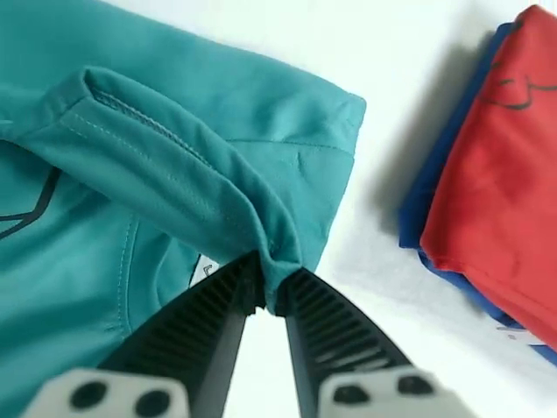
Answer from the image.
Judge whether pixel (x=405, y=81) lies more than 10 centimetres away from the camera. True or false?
true
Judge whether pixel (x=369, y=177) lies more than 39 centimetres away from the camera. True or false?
false
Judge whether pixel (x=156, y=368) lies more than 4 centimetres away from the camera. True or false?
true
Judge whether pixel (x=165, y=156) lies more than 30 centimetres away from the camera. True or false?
false
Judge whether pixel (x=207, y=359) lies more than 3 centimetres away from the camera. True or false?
true
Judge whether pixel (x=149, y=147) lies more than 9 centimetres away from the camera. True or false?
true
